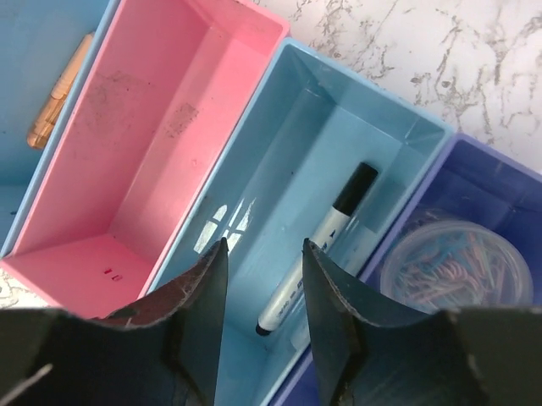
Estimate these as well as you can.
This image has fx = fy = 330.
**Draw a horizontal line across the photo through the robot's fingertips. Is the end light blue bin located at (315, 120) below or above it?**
above

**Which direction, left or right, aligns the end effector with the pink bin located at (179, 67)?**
left

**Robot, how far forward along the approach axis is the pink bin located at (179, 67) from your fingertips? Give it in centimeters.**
~11.4 centimeters

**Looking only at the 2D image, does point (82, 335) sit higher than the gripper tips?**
no

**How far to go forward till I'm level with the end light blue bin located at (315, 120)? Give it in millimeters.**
~84 millimeters

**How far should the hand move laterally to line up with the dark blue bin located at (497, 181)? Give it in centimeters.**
right: 10.5 centimeters

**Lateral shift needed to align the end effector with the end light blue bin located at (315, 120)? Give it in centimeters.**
right: 3.0 centimeters

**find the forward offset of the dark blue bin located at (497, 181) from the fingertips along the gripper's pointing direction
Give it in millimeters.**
~22 millimeters

